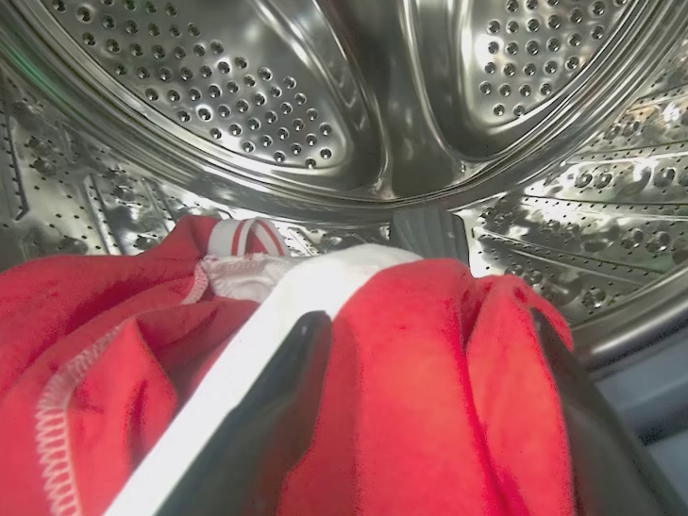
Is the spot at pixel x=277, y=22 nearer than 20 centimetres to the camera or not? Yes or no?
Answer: No.
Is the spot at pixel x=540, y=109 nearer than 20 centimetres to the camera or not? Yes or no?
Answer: No.
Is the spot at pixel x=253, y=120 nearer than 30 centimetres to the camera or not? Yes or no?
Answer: No.
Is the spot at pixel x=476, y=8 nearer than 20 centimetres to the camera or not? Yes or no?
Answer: No.
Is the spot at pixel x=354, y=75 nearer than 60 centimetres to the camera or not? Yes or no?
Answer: Yes.
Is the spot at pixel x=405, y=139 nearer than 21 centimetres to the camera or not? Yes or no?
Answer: No.
